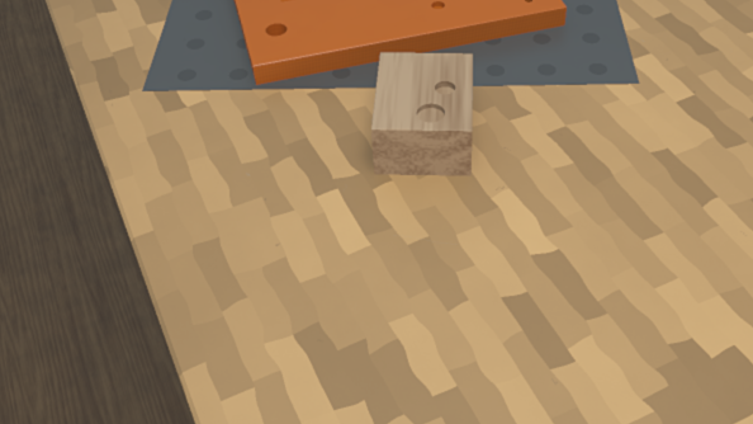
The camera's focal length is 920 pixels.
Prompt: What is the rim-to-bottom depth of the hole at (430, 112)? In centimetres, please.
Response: 0.3

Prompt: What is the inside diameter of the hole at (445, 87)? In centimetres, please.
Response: 1.2

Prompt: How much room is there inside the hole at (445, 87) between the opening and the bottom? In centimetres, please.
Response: 0.4

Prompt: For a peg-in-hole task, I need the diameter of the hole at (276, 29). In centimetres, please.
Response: 1.4

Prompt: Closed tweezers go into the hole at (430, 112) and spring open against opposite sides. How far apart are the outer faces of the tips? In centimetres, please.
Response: 1.6

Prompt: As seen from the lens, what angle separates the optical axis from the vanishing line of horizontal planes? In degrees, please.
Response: 47

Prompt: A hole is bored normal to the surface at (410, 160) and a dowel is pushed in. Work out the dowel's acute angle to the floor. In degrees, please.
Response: 0

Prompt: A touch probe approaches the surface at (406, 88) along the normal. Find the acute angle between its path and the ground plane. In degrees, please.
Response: 90

